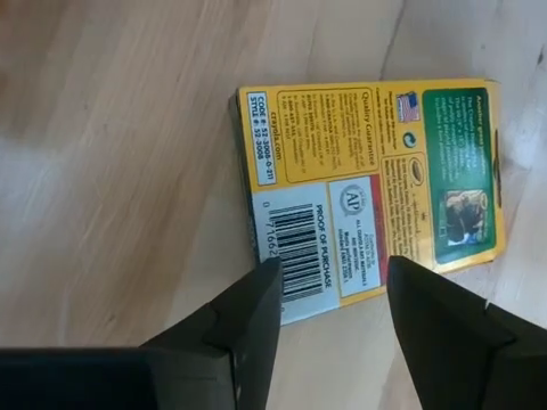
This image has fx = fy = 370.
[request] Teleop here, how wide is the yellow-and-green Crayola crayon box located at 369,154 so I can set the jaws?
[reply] about 7.1 cm
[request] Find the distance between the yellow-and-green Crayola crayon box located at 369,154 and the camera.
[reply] about 12.3 cm
